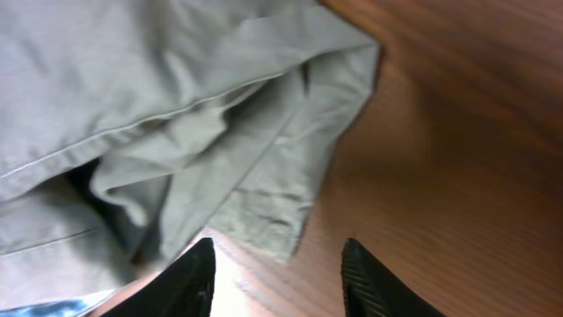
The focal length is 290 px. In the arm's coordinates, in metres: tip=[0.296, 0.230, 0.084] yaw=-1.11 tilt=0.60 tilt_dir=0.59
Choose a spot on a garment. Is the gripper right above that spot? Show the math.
Garment: at (206, 92)
Spot straight below the gripper: (291, 233)
Offset right in the image ~ -0.033 m
Offset up in the image ~ 0.067 m
Image right, in the arm's axes = (cos(yaw), sin(yaw)) = (cos(-1.11), sin(-1.11)) = (0.445, -0.896)
Image up, in the arm's axes = (-sin(yaw), cos(yaw)) = (0.896, 0.445)
Move = offset right * image right + offset up * image up = -0.033 * (0.445, -0.896) + 0.067 * (0.896, 0.445) = (0.045, 0.059) m
New position = tip + move = (0.296, 0.230) + (0.045, 0.059) = (0.341, 0.289) m
Length of the move = sqrt(0.045**2 + 0.059**2) = 0.074 m
Lined up (within 0.02 m)? 0.074 >= 0.02, so no
